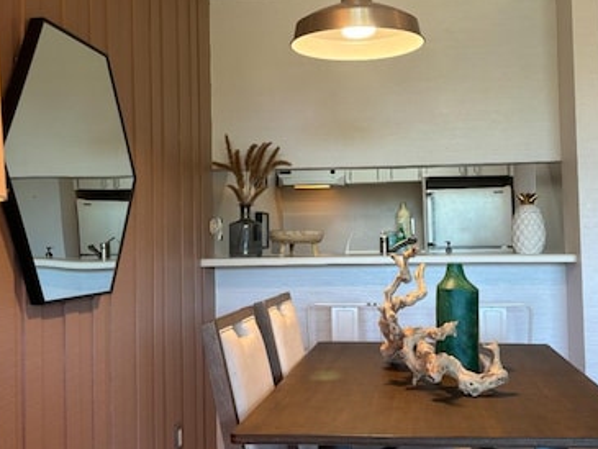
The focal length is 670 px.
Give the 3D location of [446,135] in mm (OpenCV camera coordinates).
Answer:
(798, -483, 3587)

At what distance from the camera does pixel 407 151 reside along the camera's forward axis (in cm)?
362

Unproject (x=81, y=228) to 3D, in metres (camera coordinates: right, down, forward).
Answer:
(-0.65, 0.01, 2.07)

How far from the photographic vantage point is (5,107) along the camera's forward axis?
174 centimetres

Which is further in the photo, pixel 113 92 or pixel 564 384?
pixel 113 92

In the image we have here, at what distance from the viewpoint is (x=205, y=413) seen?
11.3ft

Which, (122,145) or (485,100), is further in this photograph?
(485,100)

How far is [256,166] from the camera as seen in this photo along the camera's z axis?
363 centimetres

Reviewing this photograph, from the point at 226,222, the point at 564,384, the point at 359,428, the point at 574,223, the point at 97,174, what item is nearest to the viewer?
the point at 359,428

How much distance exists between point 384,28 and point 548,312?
2096 millimetres

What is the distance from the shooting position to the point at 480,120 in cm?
355

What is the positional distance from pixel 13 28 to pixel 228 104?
6.57 feet

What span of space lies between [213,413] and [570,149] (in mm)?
2253

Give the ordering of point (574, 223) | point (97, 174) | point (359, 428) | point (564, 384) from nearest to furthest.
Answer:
point (359, 428) → point (564, 384) → point (97, 174) → point (574, 223)

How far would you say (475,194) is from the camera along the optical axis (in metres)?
3.90

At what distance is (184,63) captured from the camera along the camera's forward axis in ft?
10.6

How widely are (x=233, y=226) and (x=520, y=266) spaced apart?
1.53 metres

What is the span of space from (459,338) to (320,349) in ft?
2.36

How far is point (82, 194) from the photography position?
2086 mm

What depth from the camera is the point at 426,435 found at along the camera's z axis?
54.2 inches

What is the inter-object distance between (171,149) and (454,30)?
1.68 m

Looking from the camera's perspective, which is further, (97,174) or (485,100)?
(485,100)

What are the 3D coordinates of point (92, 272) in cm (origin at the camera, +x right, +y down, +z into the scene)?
(-64, 15, 214)
